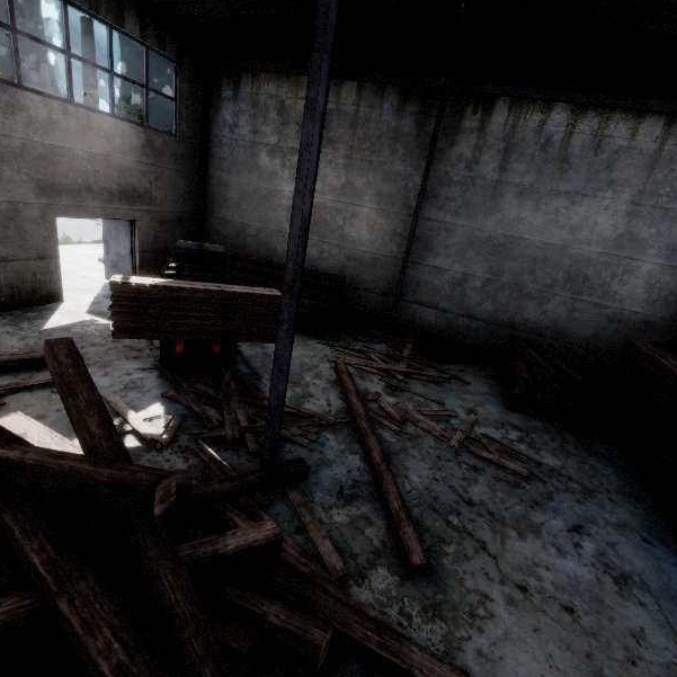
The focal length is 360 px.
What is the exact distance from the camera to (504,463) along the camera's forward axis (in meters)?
6.31

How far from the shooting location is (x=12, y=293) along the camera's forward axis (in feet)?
28.8

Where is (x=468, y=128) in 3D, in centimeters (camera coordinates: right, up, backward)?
(365, 588, -1004)

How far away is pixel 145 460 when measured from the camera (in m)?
5.09

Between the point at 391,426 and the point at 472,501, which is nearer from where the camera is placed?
the point at 472,501

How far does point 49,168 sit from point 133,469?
376 inches

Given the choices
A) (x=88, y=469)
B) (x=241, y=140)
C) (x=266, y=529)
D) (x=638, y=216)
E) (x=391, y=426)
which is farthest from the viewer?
(x=241, y=140)

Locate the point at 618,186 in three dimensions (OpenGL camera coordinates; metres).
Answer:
(7.32, 3.96, -9.22)

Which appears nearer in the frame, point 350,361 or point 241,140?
point 350,361

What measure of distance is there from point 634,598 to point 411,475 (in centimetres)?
298

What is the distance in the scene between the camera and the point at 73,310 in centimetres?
950

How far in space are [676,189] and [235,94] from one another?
13042mm

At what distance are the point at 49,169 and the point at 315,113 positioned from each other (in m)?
8.64

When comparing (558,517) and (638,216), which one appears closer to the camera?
(558,517)

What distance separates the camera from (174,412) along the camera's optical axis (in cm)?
620

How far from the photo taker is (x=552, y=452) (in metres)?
7.06

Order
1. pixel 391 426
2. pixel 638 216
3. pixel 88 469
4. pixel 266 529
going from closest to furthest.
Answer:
pixel 88 469, pixel 266 529, pixel 391 426, pixel 638 216

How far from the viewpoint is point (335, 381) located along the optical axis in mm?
8299

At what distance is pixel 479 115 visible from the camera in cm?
986

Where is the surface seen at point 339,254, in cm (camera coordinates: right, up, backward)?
(6, 288, -1231)

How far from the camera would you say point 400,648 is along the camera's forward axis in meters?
3.02

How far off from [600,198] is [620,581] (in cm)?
907

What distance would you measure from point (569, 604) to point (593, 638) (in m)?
0.35
